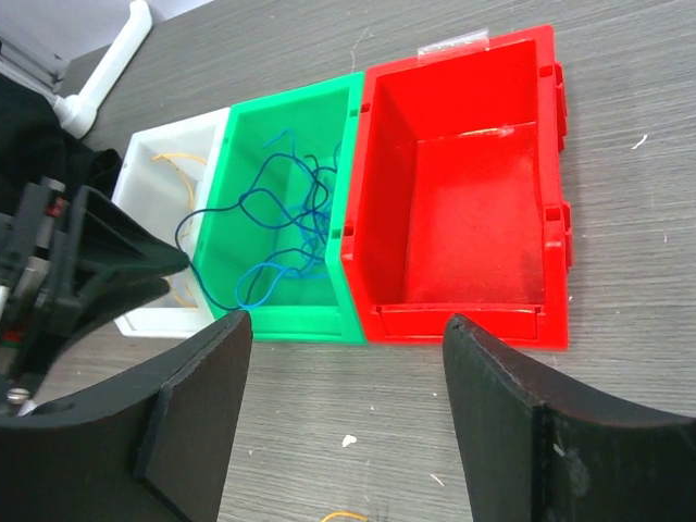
Looking down from my wrist, is the white bin @ (152, 193) off to my left? Write 1 for yes and 0 for no. 1
How far should the hand move laterally to line up with the green bin @ (306, 312) (millimetres)? Just the number. Positive means right. -28
How far ahead of the fingertips is the red bin @ (456, 225), measured along the gripper's pointing direction (millimetres)? Just the number. 156
The red bin @ (456, 225), relative to the gripper: left side or right side? right
